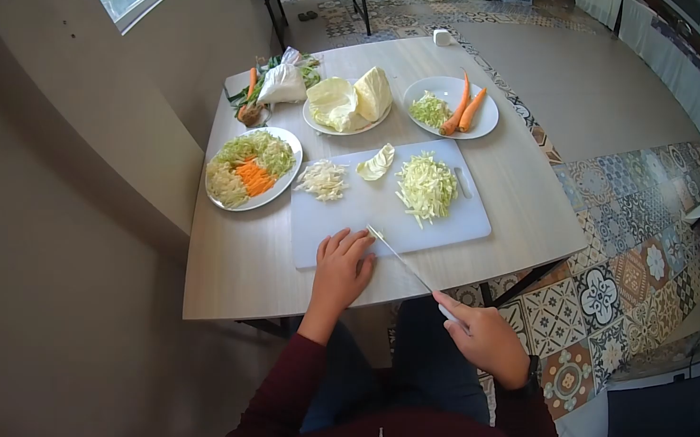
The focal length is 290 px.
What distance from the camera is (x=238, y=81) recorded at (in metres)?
0.81

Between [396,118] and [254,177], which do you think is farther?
[396,118]

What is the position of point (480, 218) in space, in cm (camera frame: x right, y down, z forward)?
(23.4, 0.0, 48.4)

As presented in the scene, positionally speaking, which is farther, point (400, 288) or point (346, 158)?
point (346, 158)

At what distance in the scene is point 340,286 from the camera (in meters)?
0.41

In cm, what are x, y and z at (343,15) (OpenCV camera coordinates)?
(-0.5, -221.5, 262.3)

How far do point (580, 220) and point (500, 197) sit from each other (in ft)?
3.74

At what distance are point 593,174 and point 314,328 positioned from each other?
5.966 feet

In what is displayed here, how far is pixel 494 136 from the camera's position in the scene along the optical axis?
0.58m

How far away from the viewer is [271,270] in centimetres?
49.4

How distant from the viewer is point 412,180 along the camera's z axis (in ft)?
1.68

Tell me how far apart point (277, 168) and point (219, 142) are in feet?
0.77

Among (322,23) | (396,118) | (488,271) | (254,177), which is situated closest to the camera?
(488,271)

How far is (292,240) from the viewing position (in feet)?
1.69

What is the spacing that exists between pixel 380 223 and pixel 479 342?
0.27 metres

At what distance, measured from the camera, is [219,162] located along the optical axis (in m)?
0.57

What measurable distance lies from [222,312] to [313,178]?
30.6 cm

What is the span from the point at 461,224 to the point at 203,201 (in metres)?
0.53

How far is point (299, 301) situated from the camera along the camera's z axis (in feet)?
1.52

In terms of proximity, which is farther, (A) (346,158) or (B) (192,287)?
(A) (346,158)

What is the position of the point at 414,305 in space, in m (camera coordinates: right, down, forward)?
(0.178, 0.235, 0.754)

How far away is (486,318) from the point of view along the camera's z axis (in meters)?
0.31

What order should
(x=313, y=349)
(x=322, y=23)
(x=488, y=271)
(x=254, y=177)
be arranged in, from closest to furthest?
(x=313, y=349)
(x=488, y=271)
(x=254, y=177)
(x=322, y=23)
